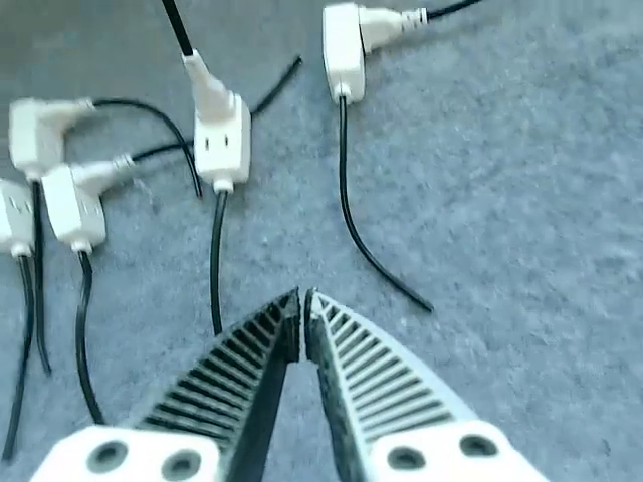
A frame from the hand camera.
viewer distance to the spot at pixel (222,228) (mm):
270
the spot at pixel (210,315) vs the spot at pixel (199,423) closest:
spot at pixel (199,423)
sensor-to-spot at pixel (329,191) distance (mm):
255
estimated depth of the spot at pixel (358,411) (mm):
86
